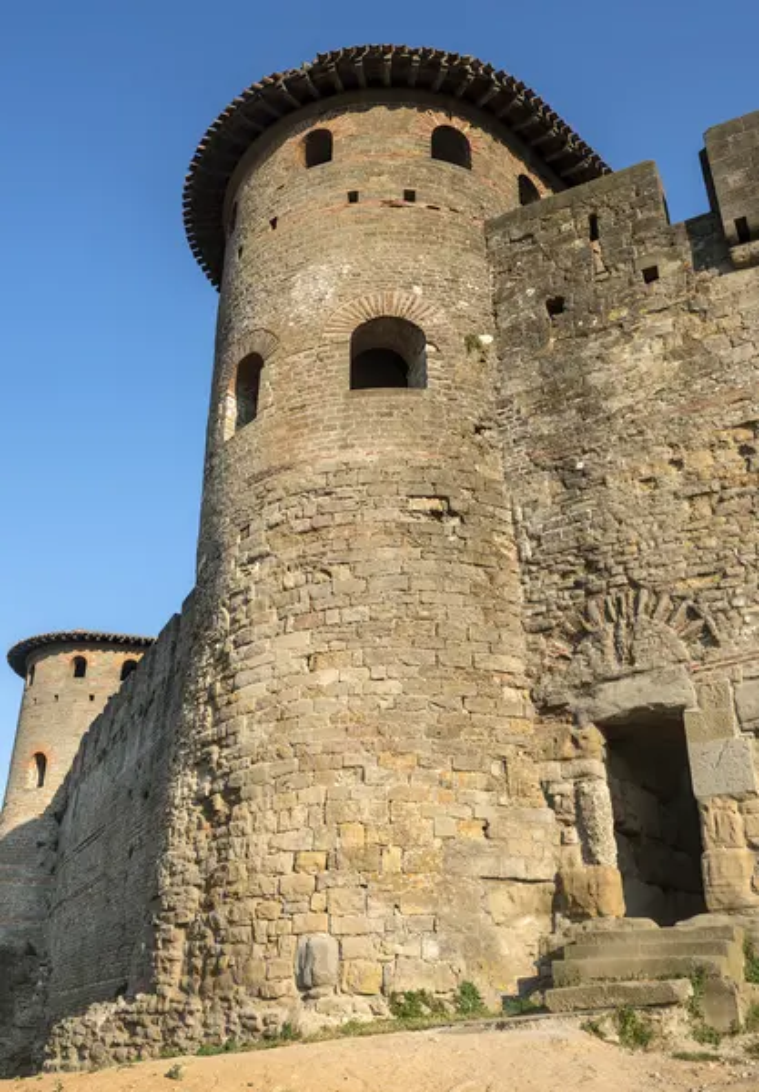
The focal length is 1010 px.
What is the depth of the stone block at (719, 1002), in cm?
562.5
